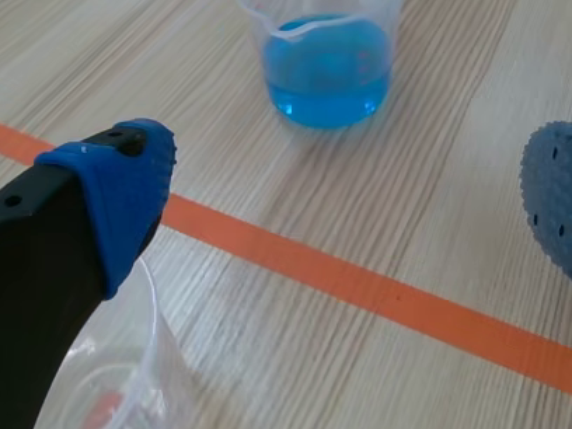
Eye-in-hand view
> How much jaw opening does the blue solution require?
71 millimetres
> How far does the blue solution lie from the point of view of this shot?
295 millimetres
